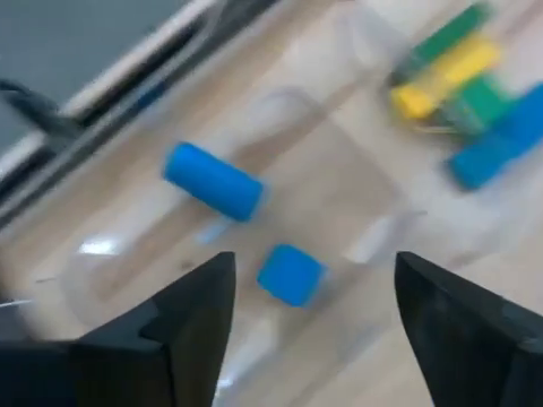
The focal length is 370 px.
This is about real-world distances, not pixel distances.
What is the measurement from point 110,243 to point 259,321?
0.402 ft

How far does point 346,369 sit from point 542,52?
27.7 cm

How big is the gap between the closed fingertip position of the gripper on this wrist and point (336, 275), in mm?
154

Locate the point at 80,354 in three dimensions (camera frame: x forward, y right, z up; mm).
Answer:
(38, -19, -15)

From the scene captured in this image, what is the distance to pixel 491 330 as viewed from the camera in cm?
6.3

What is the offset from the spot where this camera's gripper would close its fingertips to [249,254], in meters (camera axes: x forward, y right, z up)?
(0.154, -0.030, -0.017)

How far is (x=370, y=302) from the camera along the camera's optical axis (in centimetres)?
25.3

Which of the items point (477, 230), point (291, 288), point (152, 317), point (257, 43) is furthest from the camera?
point (257, 43)

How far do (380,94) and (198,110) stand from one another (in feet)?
0.45

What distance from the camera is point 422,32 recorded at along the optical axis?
27.8 centimetres

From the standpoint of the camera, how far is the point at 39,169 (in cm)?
27.2

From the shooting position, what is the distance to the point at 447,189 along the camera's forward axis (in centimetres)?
26.0

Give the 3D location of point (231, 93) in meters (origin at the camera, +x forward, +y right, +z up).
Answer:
(0.281, -0.030, 0.084)

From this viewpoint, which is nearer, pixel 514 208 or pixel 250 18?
pixel 514 208

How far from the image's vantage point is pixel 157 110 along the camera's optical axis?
0.28 meters

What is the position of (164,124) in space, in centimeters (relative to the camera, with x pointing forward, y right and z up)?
(28.0, -8.0, 5.9)

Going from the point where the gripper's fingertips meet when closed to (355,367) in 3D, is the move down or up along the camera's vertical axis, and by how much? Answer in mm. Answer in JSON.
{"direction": "down", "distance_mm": 93}

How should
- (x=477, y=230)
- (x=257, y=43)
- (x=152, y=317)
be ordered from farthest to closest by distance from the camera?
(x=257, y=43) → (x=477, y=230) → (x=152, y=317)

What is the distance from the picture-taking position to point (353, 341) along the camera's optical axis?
9.84 inches

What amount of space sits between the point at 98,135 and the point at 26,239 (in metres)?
0.09

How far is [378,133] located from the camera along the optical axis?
0.882ft

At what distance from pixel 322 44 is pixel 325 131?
70 mm

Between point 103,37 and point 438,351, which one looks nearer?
point 438,351

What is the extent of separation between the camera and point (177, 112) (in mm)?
281

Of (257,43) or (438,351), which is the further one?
(257,43)

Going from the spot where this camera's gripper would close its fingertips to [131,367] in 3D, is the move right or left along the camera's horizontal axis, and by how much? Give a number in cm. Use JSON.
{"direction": "left", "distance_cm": 3.2}

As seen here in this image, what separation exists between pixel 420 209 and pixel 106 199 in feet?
0.75
